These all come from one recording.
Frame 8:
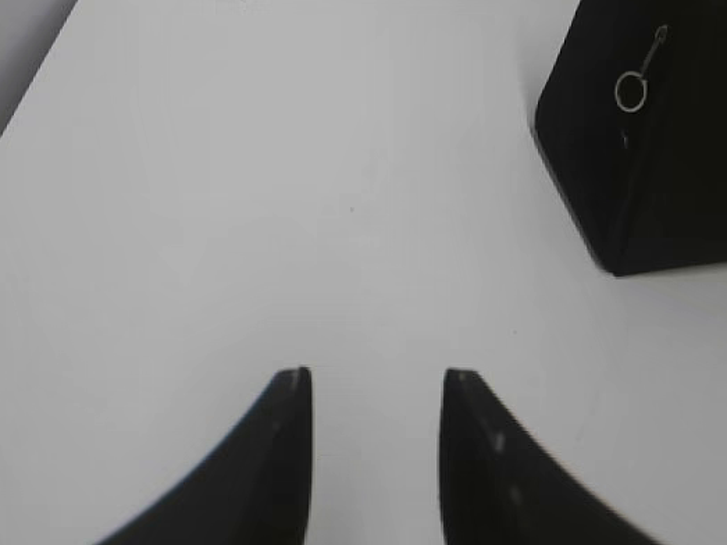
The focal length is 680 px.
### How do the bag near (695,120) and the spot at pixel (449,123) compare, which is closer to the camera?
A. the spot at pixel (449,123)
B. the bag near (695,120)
B.

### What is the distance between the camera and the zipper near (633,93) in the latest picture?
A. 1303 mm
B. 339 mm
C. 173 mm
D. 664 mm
B.

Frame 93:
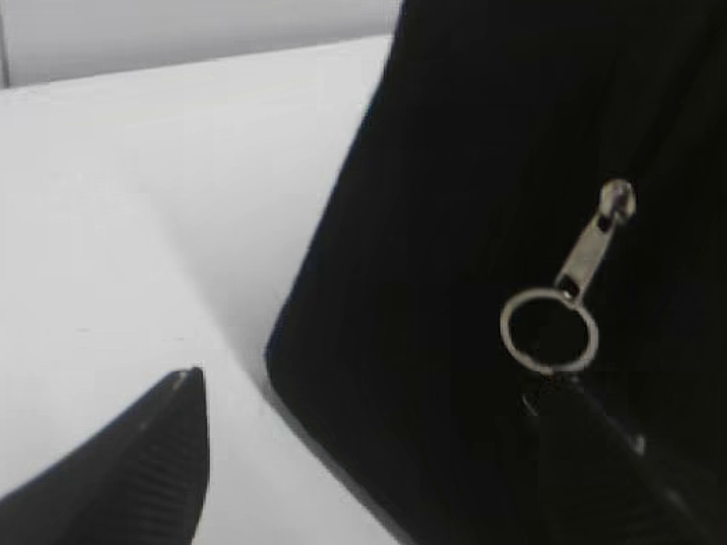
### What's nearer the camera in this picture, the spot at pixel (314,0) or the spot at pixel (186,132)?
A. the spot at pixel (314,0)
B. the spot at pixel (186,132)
B.

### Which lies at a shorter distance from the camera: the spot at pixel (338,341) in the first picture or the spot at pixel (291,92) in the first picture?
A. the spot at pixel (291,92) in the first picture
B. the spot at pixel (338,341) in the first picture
B.

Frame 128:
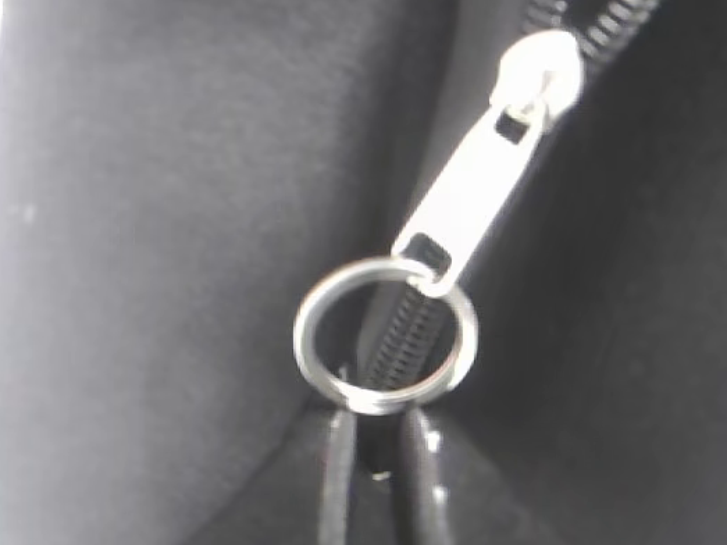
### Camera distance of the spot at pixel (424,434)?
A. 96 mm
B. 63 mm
A.

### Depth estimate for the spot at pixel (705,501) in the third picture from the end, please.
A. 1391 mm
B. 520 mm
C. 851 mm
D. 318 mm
D.

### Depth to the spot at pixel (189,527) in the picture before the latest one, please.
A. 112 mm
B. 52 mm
A.

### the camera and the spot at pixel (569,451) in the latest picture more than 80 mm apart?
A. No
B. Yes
B.

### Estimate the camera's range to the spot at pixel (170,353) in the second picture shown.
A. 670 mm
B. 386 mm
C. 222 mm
C.

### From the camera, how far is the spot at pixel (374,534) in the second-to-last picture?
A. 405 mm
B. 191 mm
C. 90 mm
B.

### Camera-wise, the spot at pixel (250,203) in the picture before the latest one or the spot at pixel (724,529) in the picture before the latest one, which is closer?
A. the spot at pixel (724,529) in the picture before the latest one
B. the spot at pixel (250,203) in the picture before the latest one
A.

